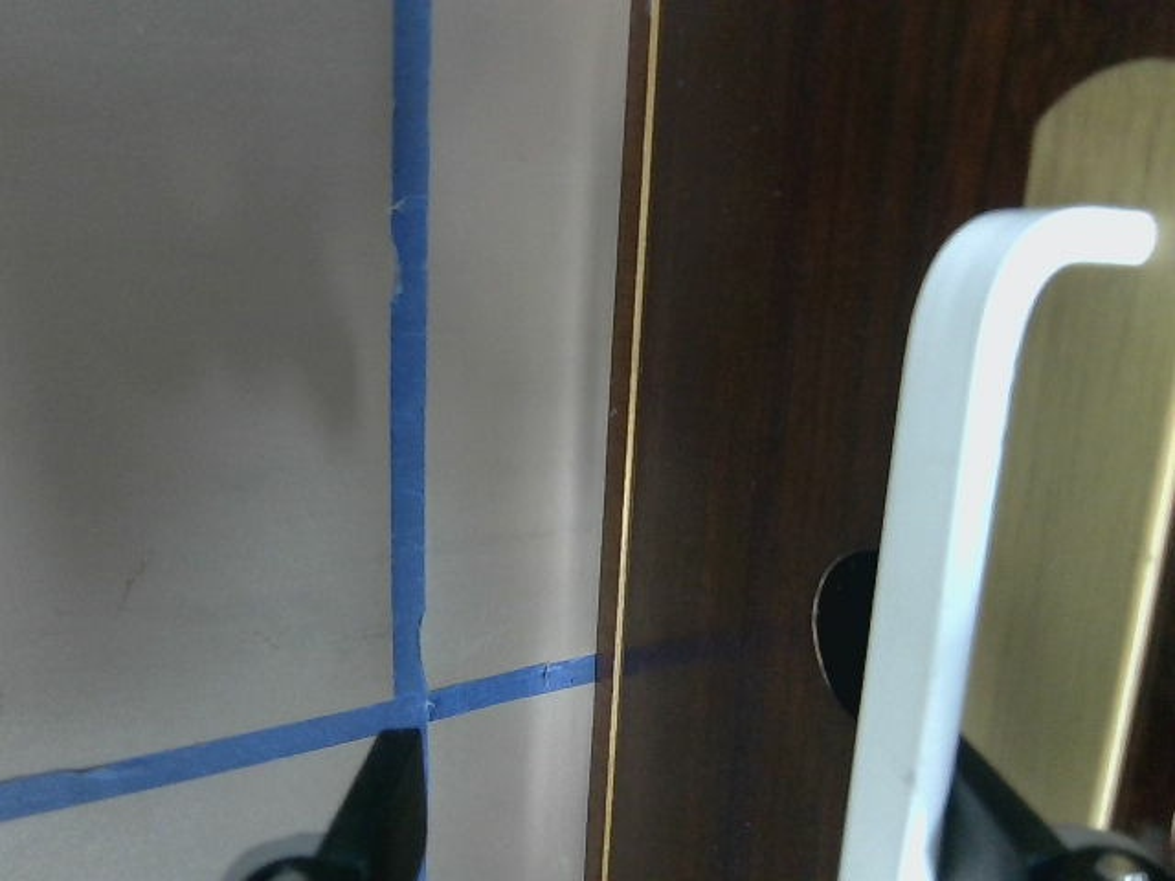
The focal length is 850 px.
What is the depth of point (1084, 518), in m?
0.129
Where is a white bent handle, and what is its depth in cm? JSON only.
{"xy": [988, 274], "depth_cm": 11.4}
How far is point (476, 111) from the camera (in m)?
0.231
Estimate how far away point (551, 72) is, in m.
0.239
